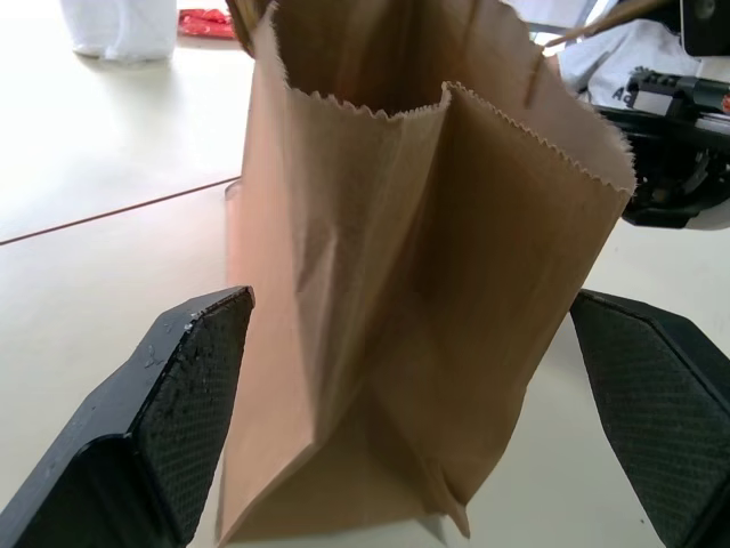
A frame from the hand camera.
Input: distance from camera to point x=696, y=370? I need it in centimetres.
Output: Depth: 6.5 cm.
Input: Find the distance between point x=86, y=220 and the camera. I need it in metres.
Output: 0.236 m, roughly.
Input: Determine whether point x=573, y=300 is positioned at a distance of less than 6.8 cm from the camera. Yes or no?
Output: no
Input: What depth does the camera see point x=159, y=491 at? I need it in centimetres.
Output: Point x=159, y=491 sits about 6.2 cm away.
